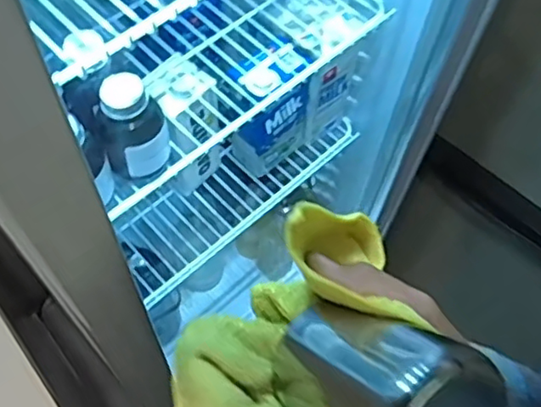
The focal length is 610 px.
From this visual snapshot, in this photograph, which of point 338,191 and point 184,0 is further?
point 338,191

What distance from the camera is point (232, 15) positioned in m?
0.71

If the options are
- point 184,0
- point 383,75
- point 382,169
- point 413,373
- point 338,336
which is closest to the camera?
point 413,373

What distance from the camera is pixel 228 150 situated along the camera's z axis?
903mm

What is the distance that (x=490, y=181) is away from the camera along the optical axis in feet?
3.29

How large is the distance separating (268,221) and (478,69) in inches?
17.78

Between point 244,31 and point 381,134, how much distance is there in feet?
0.98

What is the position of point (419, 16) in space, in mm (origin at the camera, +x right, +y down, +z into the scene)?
(172, -218, 707)

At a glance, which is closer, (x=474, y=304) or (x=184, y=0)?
(x=184, y=0)

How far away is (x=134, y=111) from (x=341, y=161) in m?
0.64

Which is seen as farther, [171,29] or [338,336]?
[171,29]

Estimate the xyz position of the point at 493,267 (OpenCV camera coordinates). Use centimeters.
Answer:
(40.4, 11.4, 114.2)

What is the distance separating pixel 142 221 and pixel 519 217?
58.7 cm

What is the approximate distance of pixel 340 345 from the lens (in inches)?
11.71

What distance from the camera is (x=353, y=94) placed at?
0.90m

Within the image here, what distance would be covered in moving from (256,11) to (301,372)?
514 millimetres

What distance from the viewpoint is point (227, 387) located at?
30.2 centimetres

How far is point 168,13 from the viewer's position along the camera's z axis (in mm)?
428

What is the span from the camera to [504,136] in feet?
3.05

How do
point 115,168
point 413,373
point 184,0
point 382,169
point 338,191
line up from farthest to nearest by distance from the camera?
point 338,191
point 382,169
point 115,168
point 184,0
point 413,373

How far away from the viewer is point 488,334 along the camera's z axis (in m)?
1.18

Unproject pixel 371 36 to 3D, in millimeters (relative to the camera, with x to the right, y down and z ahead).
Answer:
(130, -218, 785)

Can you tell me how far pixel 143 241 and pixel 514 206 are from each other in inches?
23.04
